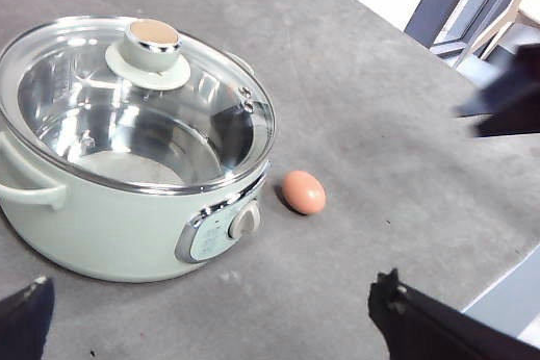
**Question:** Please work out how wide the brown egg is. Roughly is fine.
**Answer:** about 2 inches

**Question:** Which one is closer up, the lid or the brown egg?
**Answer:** the lid

